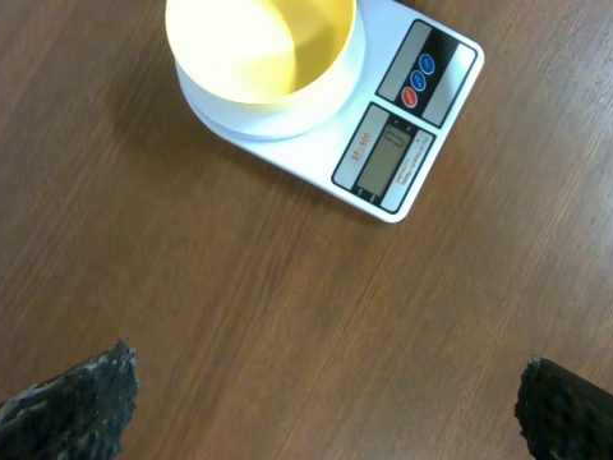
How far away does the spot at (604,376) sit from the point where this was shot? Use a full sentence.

The z-distance from the camera to the spot at (604,376) is 28.6cm.

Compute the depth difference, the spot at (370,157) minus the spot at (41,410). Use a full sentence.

The difference in camera distance, the spot at (370,157) minus the spot at (41,410), is 23.6cm.

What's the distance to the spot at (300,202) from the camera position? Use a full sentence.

Along the camera's viewing axis, the spot at (300,202) is 32.9cm out.

